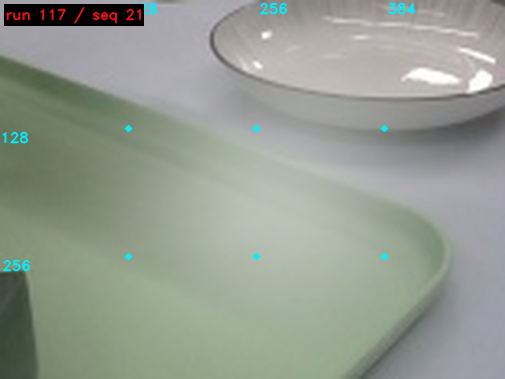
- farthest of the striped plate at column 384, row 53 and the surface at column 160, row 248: striped plate at column 384, row 53
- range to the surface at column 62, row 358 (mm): 220
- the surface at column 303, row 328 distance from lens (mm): 224
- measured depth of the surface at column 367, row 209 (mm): 270
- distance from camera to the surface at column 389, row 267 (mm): 248
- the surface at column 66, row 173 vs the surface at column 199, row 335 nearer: surface at column 199, row 335
